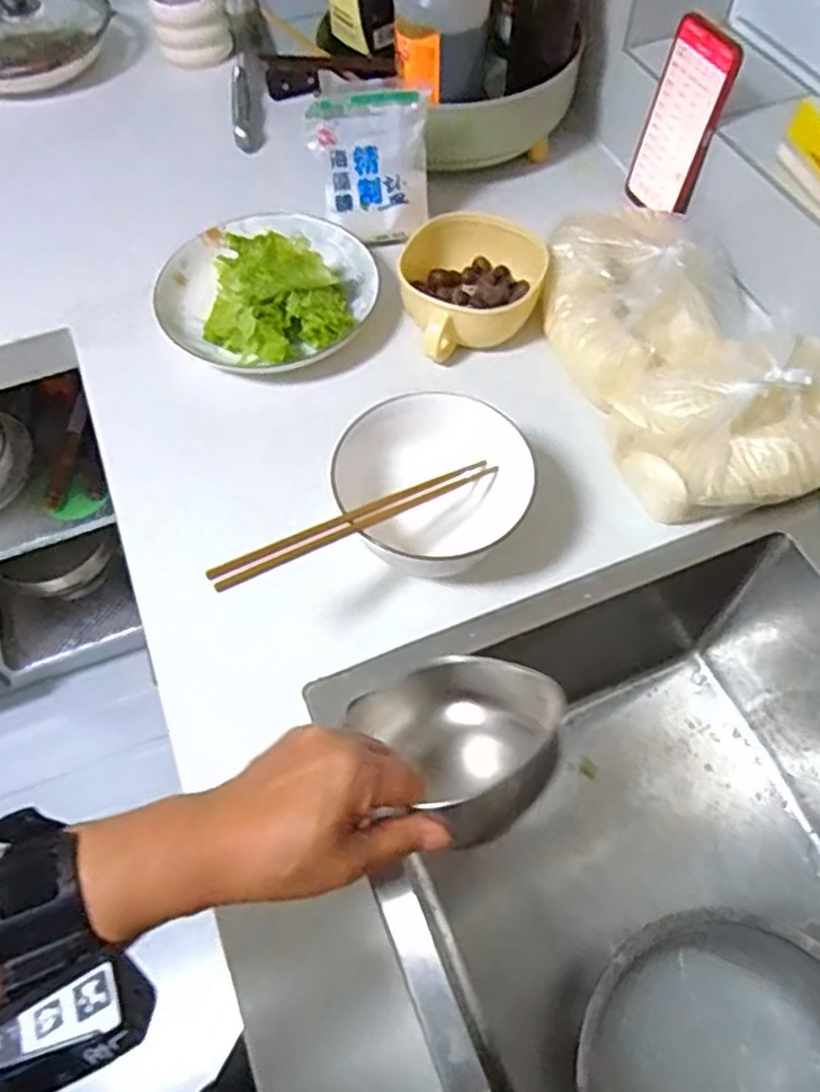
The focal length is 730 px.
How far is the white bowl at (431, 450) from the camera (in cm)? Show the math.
Opposite edges: (331, 485), (536, 485)
Physical size across the view ≈ 15.5 cm
Size in pixels = 536 − 331 = 205 px
Depth = focal length × physical size ÷ size in pixels = 730 × 15.5 ÷ 205 = 55.2 cm
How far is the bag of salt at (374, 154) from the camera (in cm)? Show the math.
Opposite edges: (369, 82), (369, 246)
Physical size across the view ≈ 15.5 cm
Size in pixels = 246 − 82 = 164 px
Depth = focal length × physical size ÷ size in pixels = 730 × 15.5 ÷ 164 = 69.0 cm
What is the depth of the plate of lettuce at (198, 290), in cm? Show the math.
Opposite edges: (153, 291), (379, 291)
Physical size across the view ≈ 20.4 cm
Size in pixels = 379 − 153 = 226 px
Depth = focal length × physical size ÷ size in pixels = 730 × 20.4 ÷ 226 = 65.9 cm
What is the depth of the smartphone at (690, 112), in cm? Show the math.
Opposite edges: (715, 24), (653, 210)
Physical size across the view ≈ 18.3 cm
Size in pixels = √((715 − 653)² + (210 − 24)²) = 196 px
Depth = focal length × physical size ÷ size in pixels = 730 × 18.3 ÷ 196 = 68.2 cm
